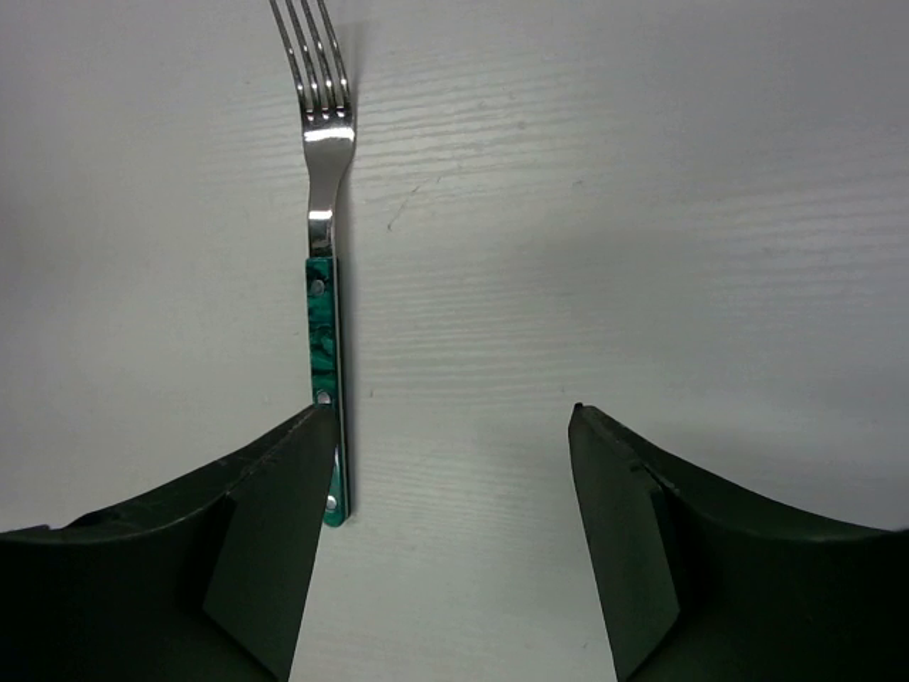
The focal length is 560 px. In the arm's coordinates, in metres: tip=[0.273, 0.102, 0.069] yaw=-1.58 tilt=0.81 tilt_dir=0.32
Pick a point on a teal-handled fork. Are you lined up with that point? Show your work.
Teal-handled fork: pixel (327, 110)
Where the gripper would land if lowered vertically: (511, 375)
Offset right in the picture ~ -0.074 m
Offset up in the picture ~ 0.104 m
Picture right, in the arm's axes = (cos(yaw), sin(yaw)) = (cos(-1.58), sin(-1.58)) = (-0.009, -1.000)
Picture up, in the arm's axes = (-sin(yaw), cos(yaw)) = (1.000, -0.009)
Move = offset right * picture right + offset up * picture up = -0.074 * (-0.009, -1.000) + 0.104 * (1.000, -0.009) = (0.105, 0.073) m
Target = tip + move = (0.273, 0.102) + (0.105, 0.073) = (0.378, 0.175) m
Distance to move = sqrt(0.105**2 + 0.073**2) = 0.128 m
Lined up (within 0.02 m)? 0.128 >= 0.02, so no
